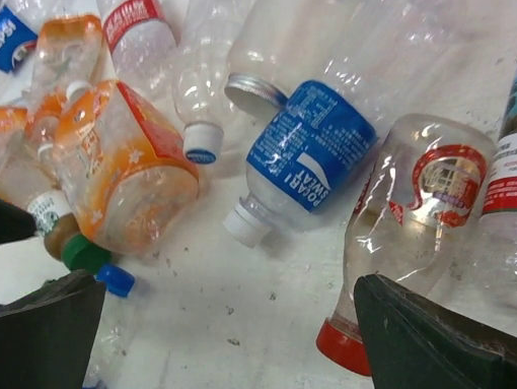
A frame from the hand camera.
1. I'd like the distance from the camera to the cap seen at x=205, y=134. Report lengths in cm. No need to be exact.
Approximately 35 centimeters.
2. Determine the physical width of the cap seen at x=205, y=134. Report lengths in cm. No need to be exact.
Approximately 3 centimeters.
